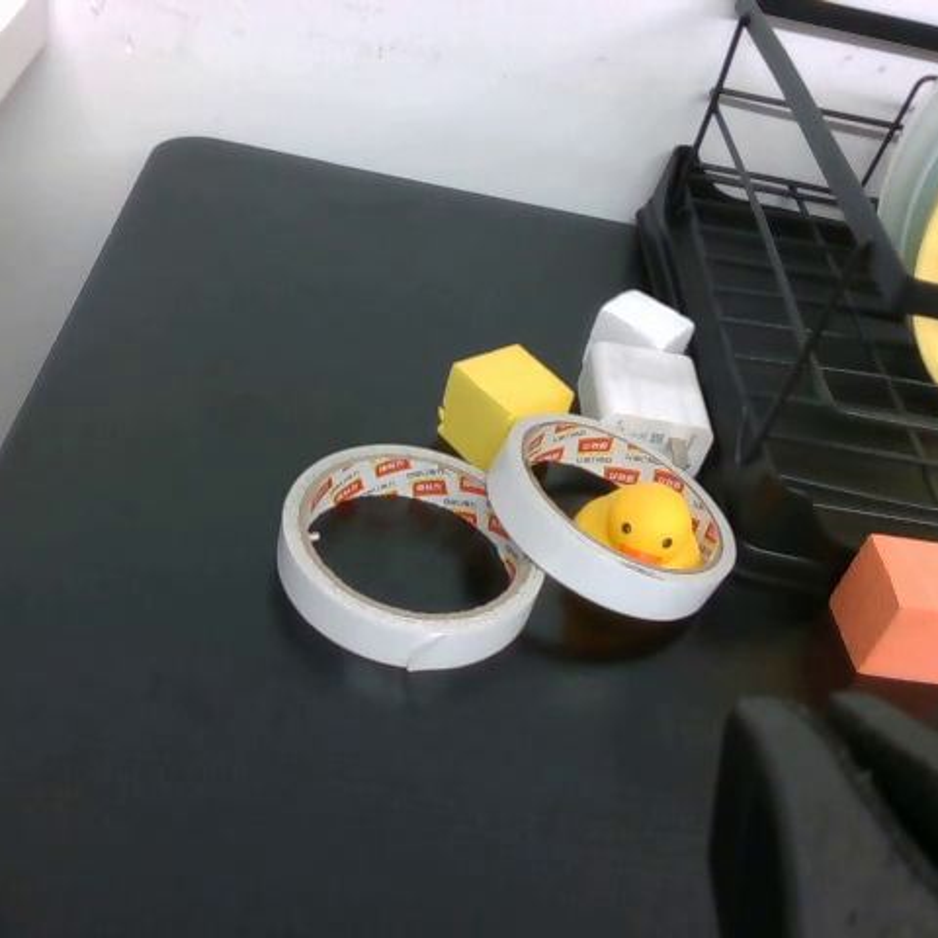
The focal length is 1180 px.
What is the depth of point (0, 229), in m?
0.761
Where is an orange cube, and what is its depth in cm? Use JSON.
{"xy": [909, 600], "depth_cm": 42.2}
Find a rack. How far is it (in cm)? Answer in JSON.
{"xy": [843, 444], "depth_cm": 53.2}
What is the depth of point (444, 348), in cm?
56.9
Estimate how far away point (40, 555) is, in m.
0.418
